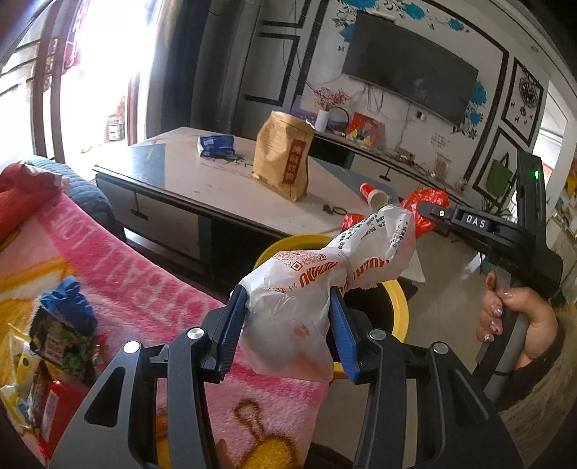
line length the yellow bin at pixel (397, 307) to the tipped red cup at pixel (373, 193) (centimeters) = 52.6
camera-to-knotted white plastic bag at pixel (317, 289) distance (centimeters) = 11.3
distance from the brown paper bag at pixel (285, 159) to the blue packet at pixel (216, 144) (centimeters) = 40.8
Distance (the point at (371, 246), the low table at pixel (224, 191)) (centimeters) = 58.7
Euclidean distance the pink blanket at pixel (144, 289) to the red bag at pixel (428, 196) (centimeters) = 34.8
direct distance the knotted white plastic bag at pixel (317, 289)–the point at (469, 314) (centimeters) = 175.4
